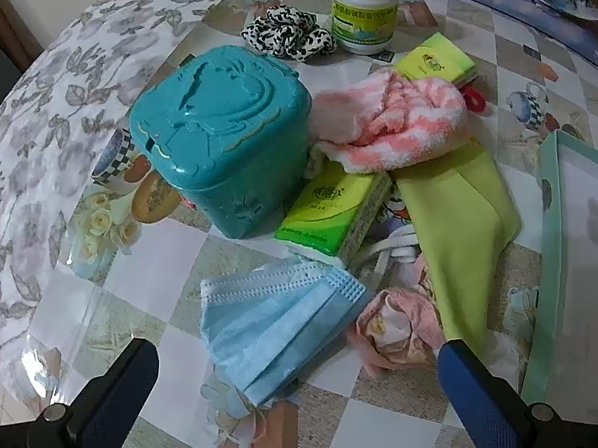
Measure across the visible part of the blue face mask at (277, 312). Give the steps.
Physical size ≈ 6.2 cm
Edges: (241, 274), (316, 353)
Size in pixels = √((316 - 241)² + (353 - 274)²) = 109 px
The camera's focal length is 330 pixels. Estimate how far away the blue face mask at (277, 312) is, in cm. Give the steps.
Distance = focal length · physical size / size in pixels = 330 · 6.2 / 109 = 18.8 cm
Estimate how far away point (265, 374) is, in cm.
16.6
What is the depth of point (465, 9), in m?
0.29
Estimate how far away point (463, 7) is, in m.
0.29
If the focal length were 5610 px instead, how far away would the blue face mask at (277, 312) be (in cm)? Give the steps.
Distance = focal length · physical size / size in pixels = 5610 · 6.2 / 109 = 319.1 cm
